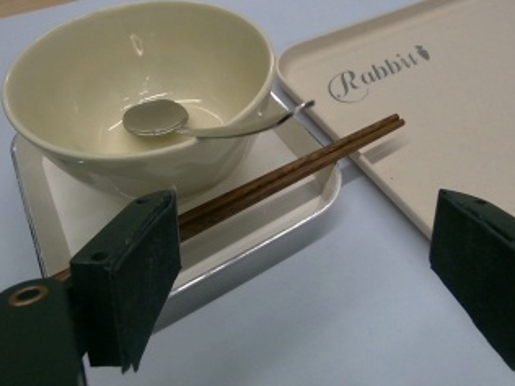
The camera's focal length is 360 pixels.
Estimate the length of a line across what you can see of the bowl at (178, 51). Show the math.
Actual size ≈ 11.0 cm
Edge pixels: (4, 99), (268, 99)
Size in the image = 268 − 4 = 264 px
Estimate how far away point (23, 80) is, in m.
0.161
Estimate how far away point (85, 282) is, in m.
0.065
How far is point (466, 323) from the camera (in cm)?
15.9
